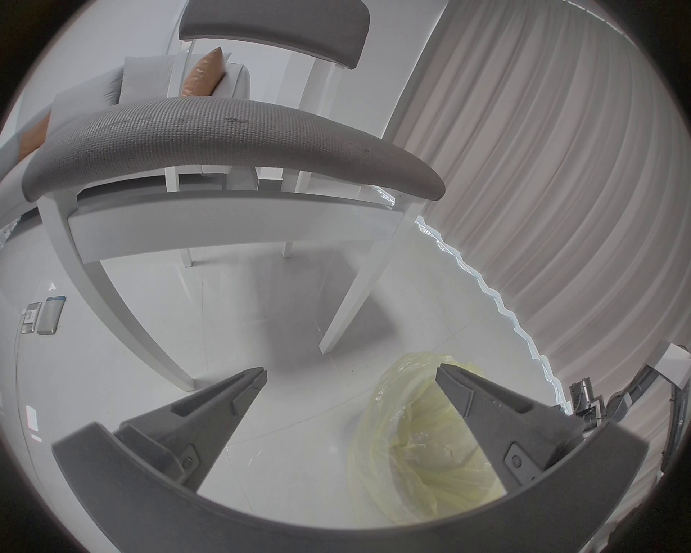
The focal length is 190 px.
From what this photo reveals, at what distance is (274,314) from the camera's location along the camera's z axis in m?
0.48

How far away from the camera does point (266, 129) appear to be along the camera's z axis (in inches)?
2.87

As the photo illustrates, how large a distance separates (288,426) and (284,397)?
63 millimetres

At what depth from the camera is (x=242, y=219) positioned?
12.3 cm

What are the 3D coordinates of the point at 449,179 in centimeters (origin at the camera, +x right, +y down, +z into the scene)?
(79.5, -76.4, 121.9)

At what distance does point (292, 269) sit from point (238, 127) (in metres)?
0.58

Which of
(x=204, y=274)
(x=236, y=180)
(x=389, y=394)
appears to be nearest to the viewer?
(x=389, y=394)

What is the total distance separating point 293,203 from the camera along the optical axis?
0.14 m

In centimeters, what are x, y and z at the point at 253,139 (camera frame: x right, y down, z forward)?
(-4.5, -6.8, 7.2)

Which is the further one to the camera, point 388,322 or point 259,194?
point 388,322

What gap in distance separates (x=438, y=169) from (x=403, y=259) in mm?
932

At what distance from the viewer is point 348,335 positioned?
1.716 ft

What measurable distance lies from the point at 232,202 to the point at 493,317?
1.27m

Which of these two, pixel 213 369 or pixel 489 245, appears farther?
pixel 489 245

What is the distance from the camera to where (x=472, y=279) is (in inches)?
44.90

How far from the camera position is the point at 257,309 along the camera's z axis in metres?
0.48

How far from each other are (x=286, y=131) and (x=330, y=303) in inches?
20.74

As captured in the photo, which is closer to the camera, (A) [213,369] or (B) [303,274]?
(A) [213,369]

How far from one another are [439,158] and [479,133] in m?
0.37

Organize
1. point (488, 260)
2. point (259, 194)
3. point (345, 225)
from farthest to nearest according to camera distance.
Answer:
point (488, 260) > point (345, 225) > point (259, 194)

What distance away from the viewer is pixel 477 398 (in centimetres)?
5.4

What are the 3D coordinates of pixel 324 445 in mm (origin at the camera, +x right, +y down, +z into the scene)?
(-44, 347, 305)

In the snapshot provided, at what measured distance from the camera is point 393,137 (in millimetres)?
1552
